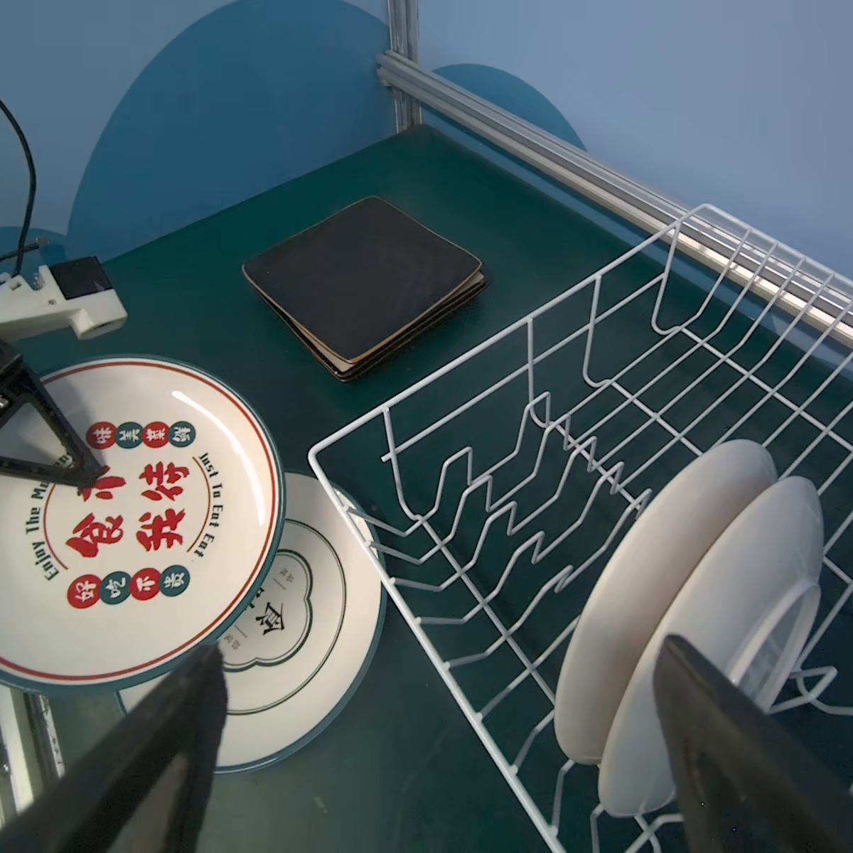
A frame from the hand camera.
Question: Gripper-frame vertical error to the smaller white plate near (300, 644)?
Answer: Down: 0.232 m.

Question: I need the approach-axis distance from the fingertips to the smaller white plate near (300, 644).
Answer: 0.178 m.

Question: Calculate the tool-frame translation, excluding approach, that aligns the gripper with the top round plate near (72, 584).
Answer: Left: 0.213 m, down: 0.140 m.

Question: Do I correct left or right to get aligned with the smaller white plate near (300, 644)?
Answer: Left.

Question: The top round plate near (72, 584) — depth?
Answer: 0.287 m.

